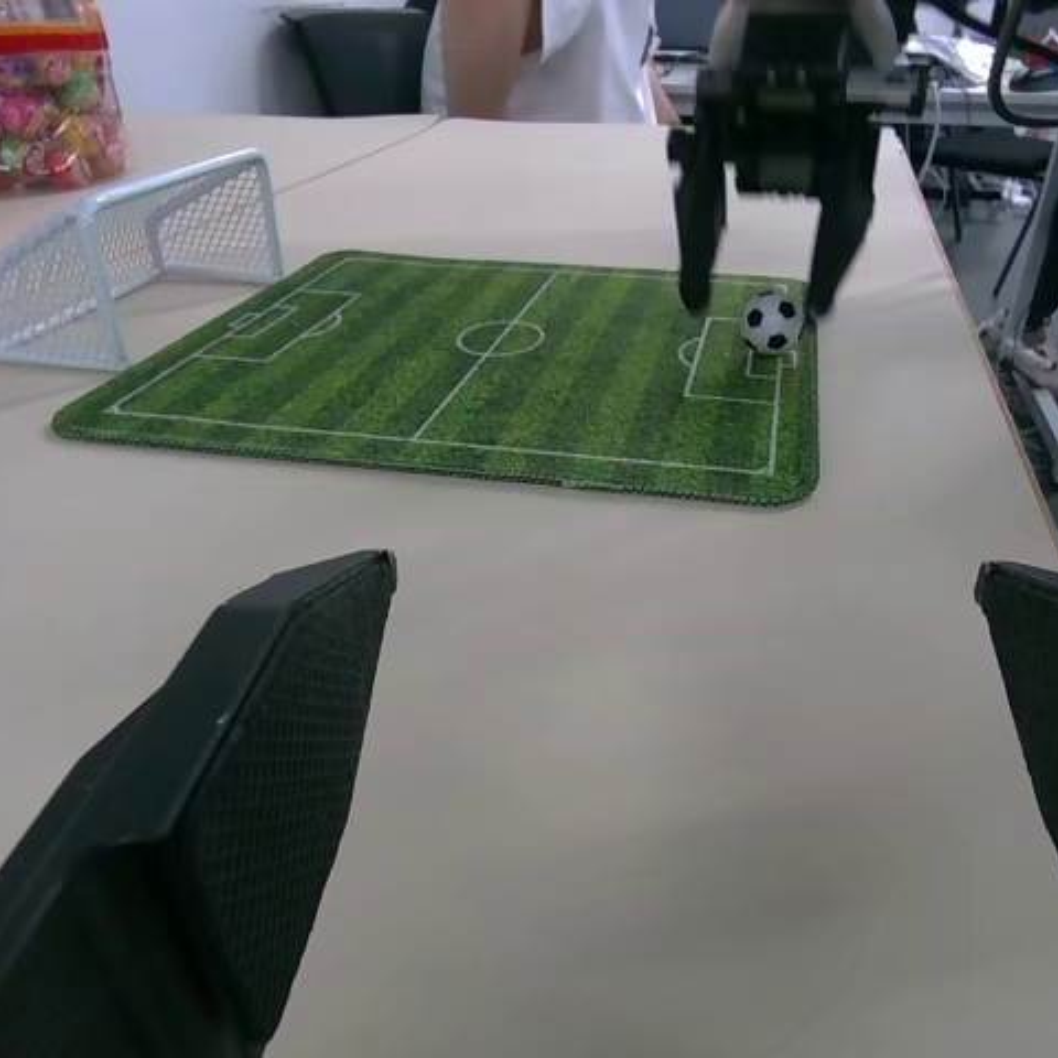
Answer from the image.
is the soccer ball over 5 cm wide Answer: No.
